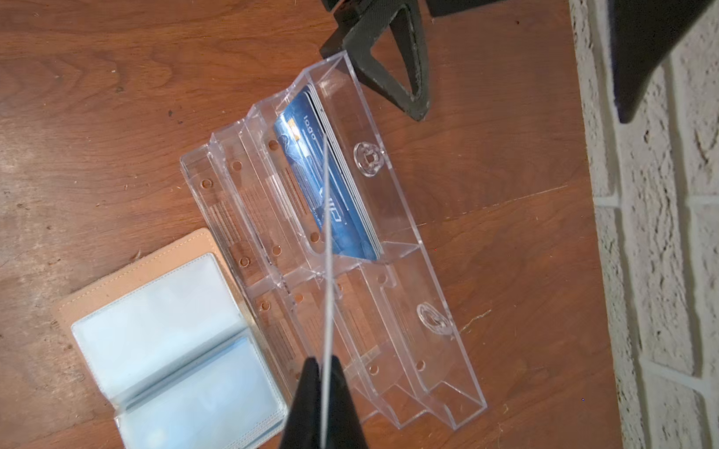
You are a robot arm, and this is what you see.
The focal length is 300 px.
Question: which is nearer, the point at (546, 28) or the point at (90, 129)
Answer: the point at (90, 129)

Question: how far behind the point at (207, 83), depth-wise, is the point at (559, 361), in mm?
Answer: 158 millimeters

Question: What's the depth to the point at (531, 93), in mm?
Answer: 314 millimeters

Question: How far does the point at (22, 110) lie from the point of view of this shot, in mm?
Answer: 159 millimeters

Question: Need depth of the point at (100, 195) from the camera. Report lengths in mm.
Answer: 179 millimeters

